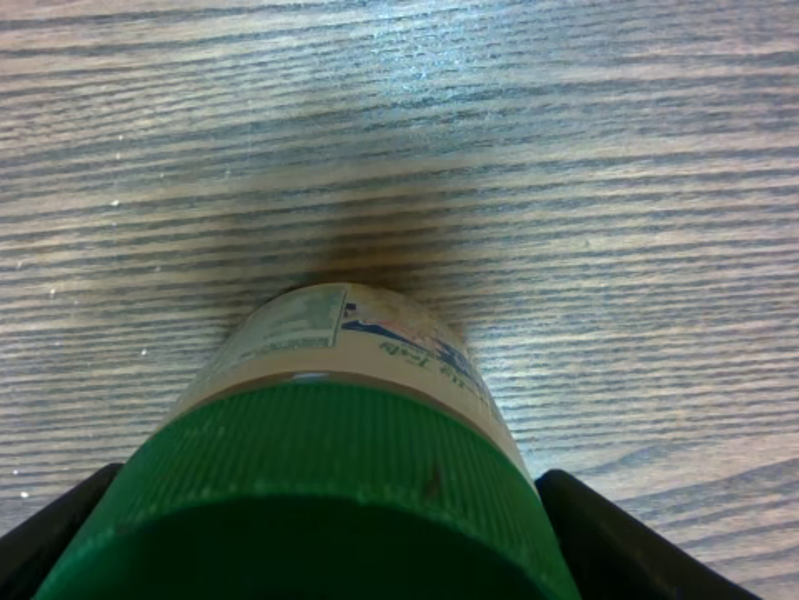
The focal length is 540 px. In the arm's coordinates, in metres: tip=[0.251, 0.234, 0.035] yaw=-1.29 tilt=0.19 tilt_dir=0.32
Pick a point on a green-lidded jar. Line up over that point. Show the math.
Green-lidded jar: at (325, 482)
Spot straight below the gripper: (352, 395)
Gap right in the image ≈ -0.002 m
Gap up in the image ≈ 0.026 m (measured parallel to the ground, though from here the point appears below the landing spot)
Image right, in the arm's axes = (cos(yaw), sin(yaw)) = (cos(-1.29), sin(-1.29)) = (0.277, -0.961)
Image up, in the arm's axes = (-sin(yaw), cos(yaw)) = (0.961, 0.277)
Move = gap right · image right + gap up · image up = -0.002 · (0.277, -0.961) + 0.026 · (0.961, 0.277) = (0.024, 0.009) m
New position = tip + move = (0.251, 0.234) + (0.024, 0.009) = (0.275, 0.243) m
Length of the move = √(0.024² + 0.009²) = 0.026 m
Already lined up (within 0.02 m)? 0.026 ≥ 0.02, so no
